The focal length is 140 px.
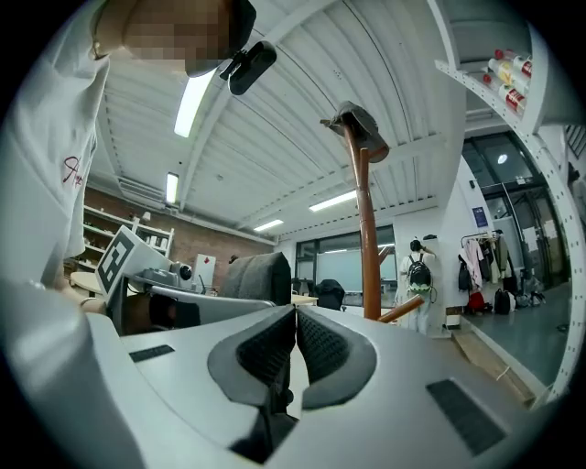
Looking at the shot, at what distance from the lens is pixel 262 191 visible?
115.39 inches

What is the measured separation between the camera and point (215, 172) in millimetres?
2310

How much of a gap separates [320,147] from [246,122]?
3.540ft

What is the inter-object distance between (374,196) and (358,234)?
1.262 metres

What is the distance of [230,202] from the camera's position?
3.362 metres

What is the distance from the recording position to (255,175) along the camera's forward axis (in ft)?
7.961

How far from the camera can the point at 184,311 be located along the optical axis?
79 millimetres

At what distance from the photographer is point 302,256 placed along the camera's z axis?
15.296ft

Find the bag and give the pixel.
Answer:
(257, 276)

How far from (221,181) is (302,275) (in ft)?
11.757

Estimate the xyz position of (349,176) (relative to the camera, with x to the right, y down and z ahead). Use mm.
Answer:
(862, -972, 2051)

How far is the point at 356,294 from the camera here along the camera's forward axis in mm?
3408

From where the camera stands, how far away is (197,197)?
10.102ft

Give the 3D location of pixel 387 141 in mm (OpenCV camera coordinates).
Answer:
(1287, -1332, 1502)

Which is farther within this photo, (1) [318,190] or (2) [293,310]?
(1) [318,190]

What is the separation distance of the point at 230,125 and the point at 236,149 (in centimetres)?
41.7

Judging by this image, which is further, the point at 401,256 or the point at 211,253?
the point at 211,253

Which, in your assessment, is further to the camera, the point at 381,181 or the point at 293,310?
the point at 381,181
